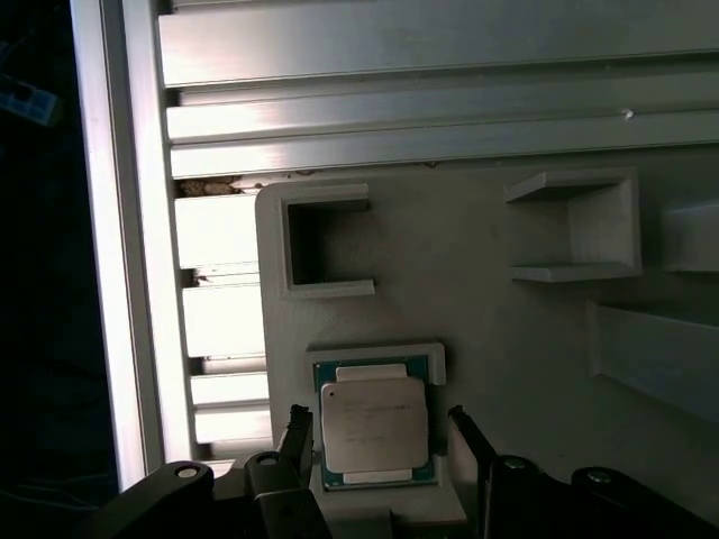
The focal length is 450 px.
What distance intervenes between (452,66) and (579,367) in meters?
0.14

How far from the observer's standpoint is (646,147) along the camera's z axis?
19.6 centimetres

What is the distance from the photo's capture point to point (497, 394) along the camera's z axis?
19.4 cm

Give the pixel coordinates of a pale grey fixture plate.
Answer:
(472, 292)

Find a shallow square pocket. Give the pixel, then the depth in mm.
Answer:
[437, 362], 181 mm

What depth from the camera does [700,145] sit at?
0.646ft

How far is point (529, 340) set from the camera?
192 millimetres

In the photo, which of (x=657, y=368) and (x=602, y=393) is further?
(x=602, y=393)

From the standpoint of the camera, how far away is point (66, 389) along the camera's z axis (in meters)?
1.04

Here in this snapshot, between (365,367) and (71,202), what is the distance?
108.2cm

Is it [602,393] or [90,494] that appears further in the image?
[90,494]

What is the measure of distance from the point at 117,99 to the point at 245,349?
0.406 feet

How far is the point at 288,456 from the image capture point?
114 mm

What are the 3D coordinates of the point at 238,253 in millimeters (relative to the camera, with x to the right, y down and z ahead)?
(-52, -11, 196)

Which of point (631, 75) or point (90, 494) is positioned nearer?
point (631, 75)

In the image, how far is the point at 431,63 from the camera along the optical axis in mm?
193

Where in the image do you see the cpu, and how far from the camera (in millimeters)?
[373,425], 179 millimeters

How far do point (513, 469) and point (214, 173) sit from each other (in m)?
0.16

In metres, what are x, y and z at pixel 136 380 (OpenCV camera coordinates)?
(-0.099, 0.046, 0.198)

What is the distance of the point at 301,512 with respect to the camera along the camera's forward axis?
0.08m
